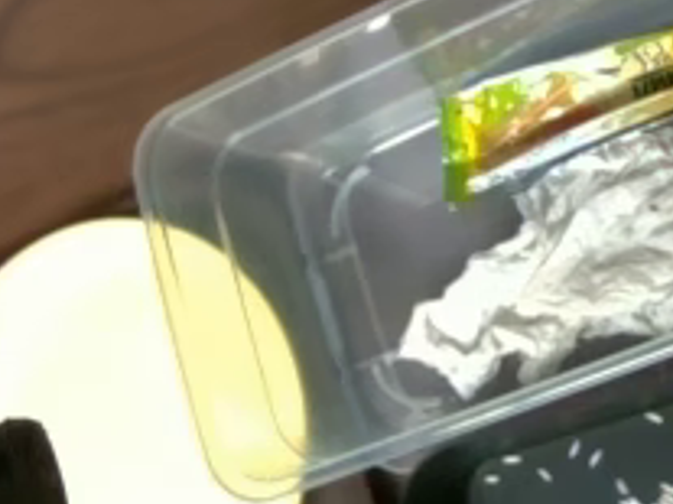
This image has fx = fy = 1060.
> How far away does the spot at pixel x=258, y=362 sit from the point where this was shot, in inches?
15.7
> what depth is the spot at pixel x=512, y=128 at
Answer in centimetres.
39.3
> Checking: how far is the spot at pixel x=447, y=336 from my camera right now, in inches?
15.7
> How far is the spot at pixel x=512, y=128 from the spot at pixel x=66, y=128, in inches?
9.0
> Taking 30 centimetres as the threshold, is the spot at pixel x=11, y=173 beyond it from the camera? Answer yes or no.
yes
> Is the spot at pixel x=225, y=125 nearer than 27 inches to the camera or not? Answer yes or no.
yes
